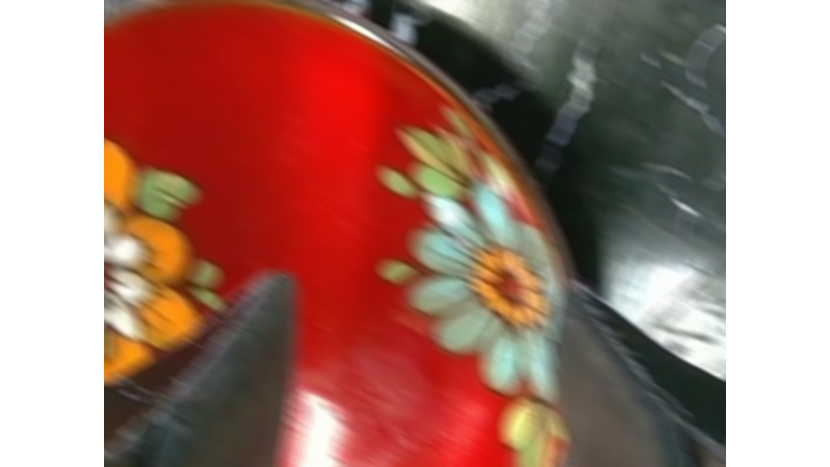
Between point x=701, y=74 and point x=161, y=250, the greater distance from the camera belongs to point x=161, y=250.
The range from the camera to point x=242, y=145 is 20.1 centimeters.
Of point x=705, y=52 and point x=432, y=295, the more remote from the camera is point x=432, y=295.
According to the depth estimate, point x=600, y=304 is 13.2 centimeters from the camera.
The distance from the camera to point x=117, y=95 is 20.1 centimeters.
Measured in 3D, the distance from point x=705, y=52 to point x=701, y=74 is 0.4 centimeters.
